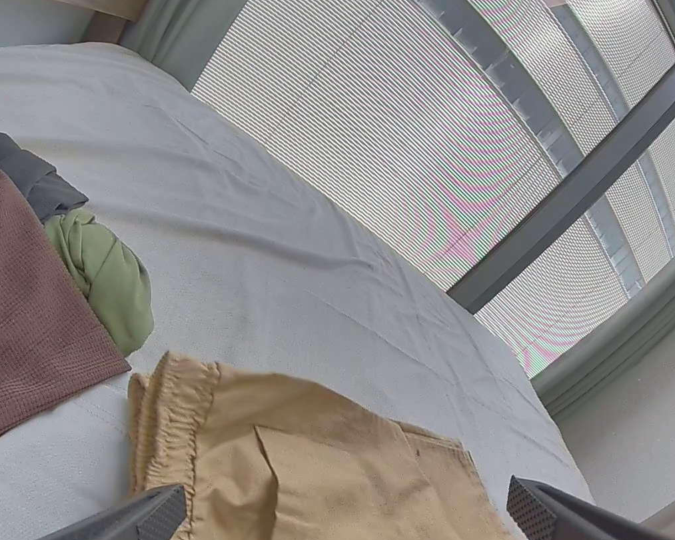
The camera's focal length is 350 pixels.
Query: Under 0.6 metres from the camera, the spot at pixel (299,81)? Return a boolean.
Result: false
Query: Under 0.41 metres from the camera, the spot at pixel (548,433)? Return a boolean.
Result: false
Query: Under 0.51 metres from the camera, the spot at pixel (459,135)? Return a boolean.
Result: false
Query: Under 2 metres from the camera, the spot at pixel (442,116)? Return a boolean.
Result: true
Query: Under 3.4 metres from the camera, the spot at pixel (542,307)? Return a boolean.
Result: true
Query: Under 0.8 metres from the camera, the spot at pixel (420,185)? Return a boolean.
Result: false
